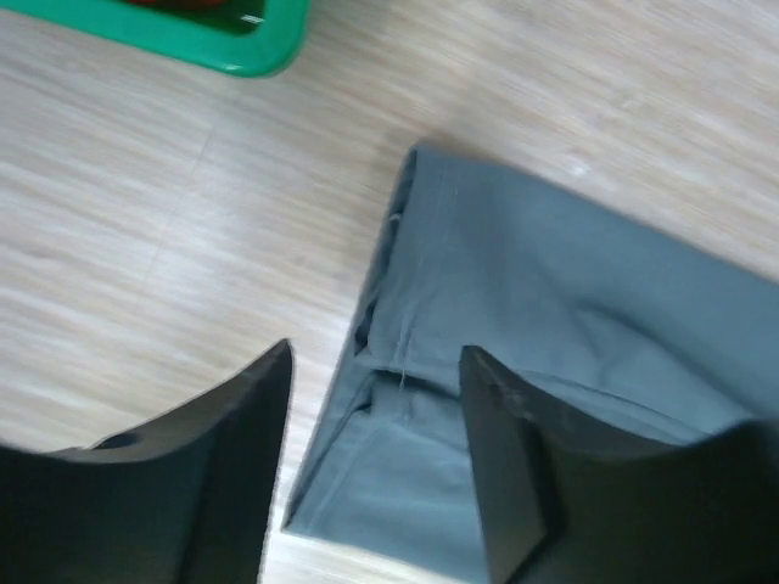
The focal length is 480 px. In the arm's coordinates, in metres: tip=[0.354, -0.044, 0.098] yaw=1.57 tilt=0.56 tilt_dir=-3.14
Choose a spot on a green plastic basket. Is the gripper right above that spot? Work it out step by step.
Green plastic basket: pixel (261, 49)
Where the gripper would land: (382, 278)
Gap right in the picture ≈ -0.035 m
Gap up in the picture ≈ 0.089 m
Picture right, in the arm's axes = (cos(yaw), sin(yaw)) = (cos(1.57), sin(1.57)) = (0.001, 1.000)
Picture up, in the arm's axes = (-sin(yaw), cos(yaw)) = (-1.000, 0.001)
Move = gap right × picture right + gap up × picture up = -0.035 × (0.001, 1.000) + 0.089 × (-1.000, 0.001) = (-0.089, -0.035) m
Goal = tip + move = (0.354, -0.044) + (-0.089, -0.035) = (0.265, -0.079) m
Distance to move = √((-0.089)² + (-0.035)²) = 0.096 m
Lined up (within 0.02 m)? 0.096 ≥ 0.02, so no
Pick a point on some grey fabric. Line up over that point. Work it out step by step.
Grey fabric: pixel (653, 335)
Where the gripper would land: (382, 278)
Gap right in the picture ≈ 0.136 m
Gap up in the picture ≈ -0.029 m
Picture right, in the arm's axes = (cos(yaw), sin(yaw)) = (cos(1.57), sin(1.57)) = (0.001, 1.000)
Picture up, in the arm's axes = (-sin(yaw), cos(yaw)) = (-1.000, 0.001)
Move = gap right × picture right + gap up × picture up = 0.136 × (0.001, 1.000) + (-0.029) × (-1.000, 0.001) = (0.029, 0.136) m
Goal = tip + move = (0.354, -0.044) + (0.029, 0.136) = (0.383, 0.092) m
Distance to move = √(0.029² + 0.136²) = 0.139 m
Lined up already (within 0.02 m)? 0.139 ≥ 0.02, so no
